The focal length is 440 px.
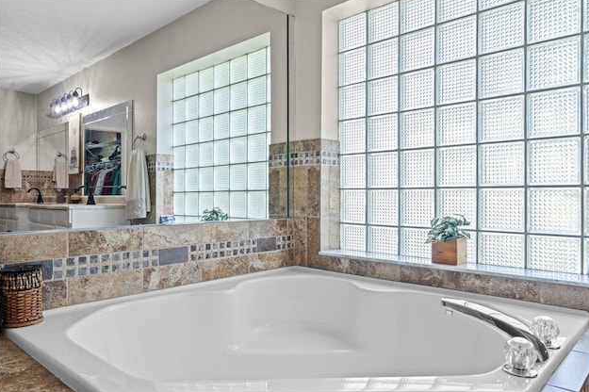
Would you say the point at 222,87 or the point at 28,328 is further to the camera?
the point at 222,87

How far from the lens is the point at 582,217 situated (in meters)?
1.82

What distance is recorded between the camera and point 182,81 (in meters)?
2.20

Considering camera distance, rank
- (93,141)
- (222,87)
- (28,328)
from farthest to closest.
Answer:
(222,87) > (93,141) > (28,328)

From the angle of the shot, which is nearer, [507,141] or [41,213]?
[41,213]

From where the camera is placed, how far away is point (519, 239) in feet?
6.51

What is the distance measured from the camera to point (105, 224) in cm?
184

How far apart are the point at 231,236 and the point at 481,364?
132 centimetres

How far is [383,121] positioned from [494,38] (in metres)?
0.68

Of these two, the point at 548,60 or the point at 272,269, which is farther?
the point at 272,269

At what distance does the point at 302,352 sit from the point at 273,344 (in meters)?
0.15

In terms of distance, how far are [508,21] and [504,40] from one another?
8 cm

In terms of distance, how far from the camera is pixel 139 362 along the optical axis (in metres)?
1.71

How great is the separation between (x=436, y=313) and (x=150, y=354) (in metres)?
1.20

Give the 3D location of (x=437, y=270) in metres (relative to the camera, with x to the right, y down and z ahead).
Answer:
(0.67, 0.35, 2.05)

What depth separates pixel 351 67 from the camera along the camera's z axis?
2616 mm

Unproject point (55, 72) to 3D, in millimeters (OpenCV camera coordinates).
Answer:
(-922, -477, 1701)

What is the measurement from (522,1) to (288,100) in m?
1.31

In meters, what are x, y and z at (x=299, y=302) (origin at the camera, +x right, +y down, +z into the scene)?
(0.03, 0.56, 2.31)

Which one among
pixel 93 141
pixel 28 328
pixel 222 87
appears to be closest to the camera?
pixel 28 328

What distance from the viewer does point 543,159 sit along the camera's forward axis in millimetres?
1923

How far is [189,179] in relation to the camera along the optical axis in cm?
219

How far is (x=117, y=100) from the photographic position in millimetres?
1879
